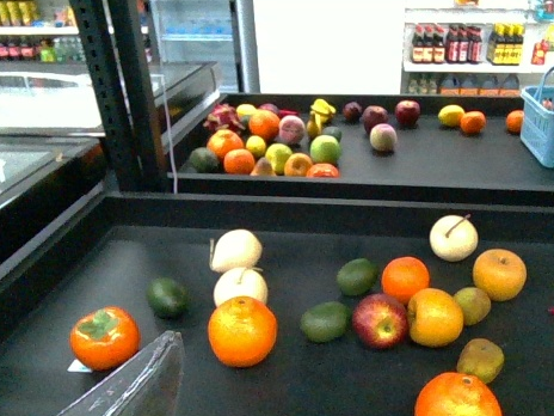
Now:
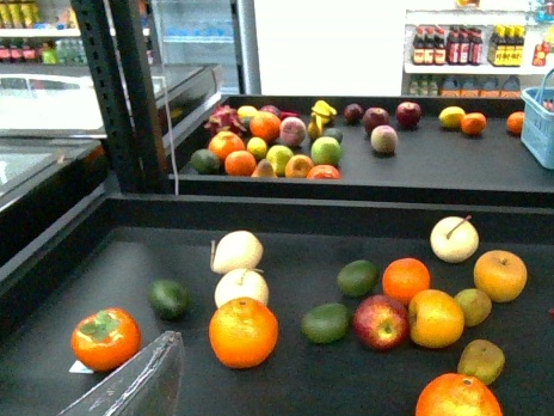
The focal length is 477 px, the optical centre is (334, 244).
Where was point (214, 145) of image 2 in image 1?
[212, 143]
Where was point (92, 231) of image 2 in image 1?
[91, 229]
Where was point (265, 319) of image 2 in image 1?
[264, 318]
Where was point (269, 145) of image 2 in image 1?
[268, 143]
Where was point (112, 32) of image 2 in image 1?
[111, 30]
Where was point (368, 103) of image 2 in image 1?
[367, 101]
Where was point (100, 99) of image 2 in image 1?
[99, 97]
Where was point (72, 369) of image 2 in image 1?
[70, 368]
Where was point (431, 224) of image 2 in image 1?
[430, 222]
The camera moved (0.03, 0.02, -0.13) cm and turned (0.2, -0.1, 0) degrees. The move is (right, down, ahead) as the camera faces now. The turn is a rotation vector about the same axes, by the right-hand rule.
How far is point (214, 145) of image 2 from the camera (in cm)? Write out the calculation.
In image 1: (212, 143)
Lens distortion: small
With the camera's turn undone = (212, 143) rotated by (-0.2, 0.1, 0) degrees = (213, 145)
Parallax in x = 213 − 214 = -1 px, too small to triangulate
Depth by eye ≈ 126.4 cm
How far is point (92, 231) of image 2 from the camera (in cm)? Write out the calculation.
In image 1: (91, 229)
Lens distortion: small
With the camera's turn undone = (91, 229) rotated by (-0.2, 0.1, 0) degrees = (92, 231)
Parallax in x = 92 − 92 = 0 px, too small to triangulate
Depth by eye ≈ 93.9 cm
